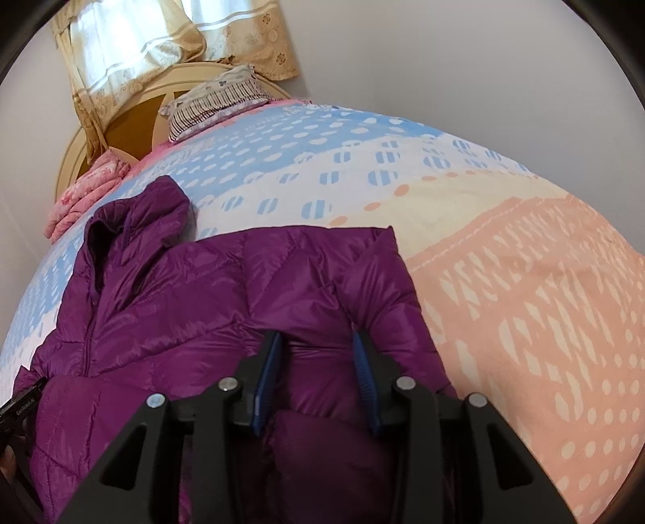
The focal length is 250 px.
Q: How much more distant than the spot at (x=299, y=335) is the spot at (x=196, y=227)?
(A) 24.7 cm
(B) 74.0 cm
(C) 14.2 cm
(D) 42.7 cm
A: C
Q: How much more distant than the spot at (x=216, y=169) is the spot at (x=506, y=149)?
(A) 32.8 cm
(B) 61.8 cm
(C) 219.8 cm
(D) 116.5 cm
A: A
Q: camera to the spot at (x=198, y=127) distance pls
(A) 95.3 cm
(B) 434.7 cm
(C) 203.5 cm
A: A
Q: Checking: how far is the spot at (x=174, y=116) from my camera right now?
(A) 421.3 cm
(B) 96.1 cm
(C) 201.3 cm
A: B
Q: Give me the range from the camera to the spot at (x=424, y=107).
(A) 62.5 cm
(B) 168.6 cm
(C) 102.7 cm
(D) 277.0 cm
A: C
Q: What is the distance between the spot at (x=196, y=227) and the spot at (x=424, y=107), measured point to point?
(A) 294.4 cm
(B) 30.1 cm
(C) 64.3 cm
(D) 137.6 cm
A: D
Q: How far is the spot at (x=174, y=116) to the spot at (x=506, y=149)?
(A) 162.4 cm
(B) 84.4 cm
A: A
